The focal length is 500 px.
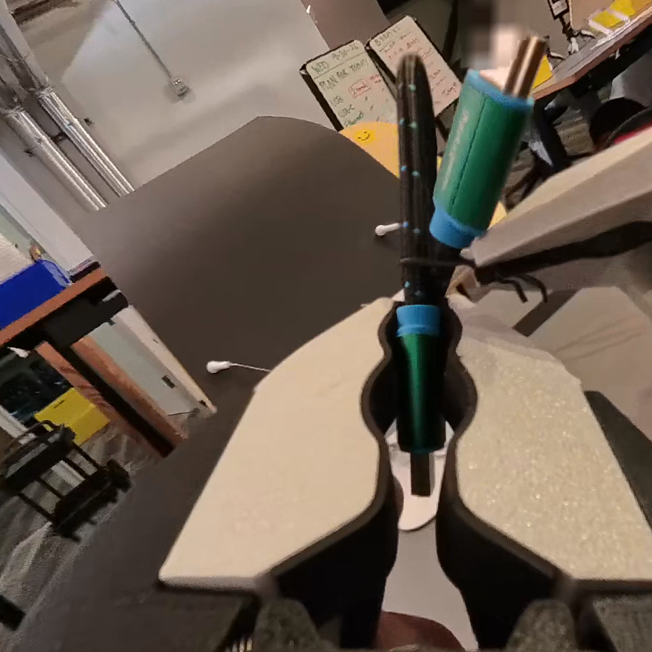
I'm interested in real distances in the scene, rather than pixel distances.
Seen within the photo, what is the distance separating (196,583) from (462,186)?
8.3 centimetres

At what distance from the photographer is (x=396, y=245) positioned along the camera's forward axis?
1.612 ft

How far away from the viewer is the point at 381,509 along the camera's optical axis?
2.78 inches

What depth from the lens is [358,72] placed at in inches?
63.55

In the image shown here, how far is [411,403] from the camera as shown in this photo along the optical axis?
10.9cm

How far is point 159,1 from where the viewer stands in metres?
4.417

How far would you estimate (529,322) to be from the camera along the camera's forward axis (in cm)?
62.7

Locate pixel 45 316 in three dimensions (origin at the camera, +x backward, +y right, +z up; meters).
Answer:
(-1.608, -0.758, 0.021)

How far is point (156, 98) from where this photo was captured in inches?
176.27

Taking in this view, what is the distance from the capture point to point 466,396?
0.294ft

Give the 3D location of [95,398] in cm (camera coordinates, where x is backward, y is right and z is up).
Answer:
(-270.0, -106.5, -36.1)

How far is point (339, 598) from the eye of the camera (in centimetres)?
7.2

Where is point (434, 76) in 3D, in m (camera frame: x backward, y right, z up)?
(-1.756, 0.407, 0.878)
